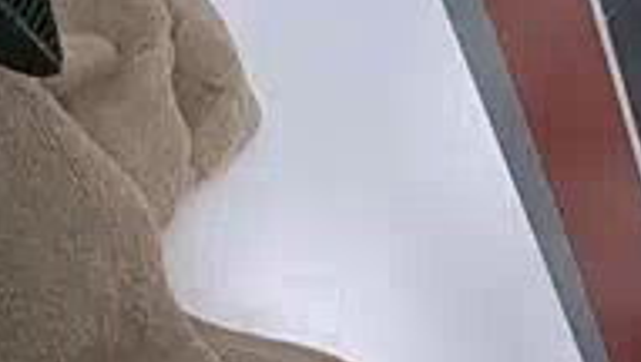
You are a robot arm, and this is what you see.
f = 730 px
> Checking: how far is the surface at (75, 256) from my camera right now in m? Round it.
0.25 m
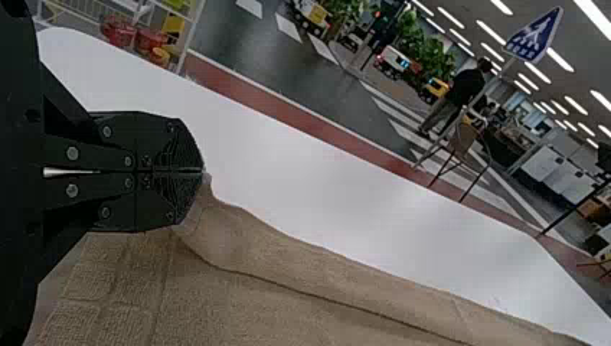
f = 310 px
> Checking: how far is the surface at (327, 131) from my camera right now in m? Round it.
3.16 m
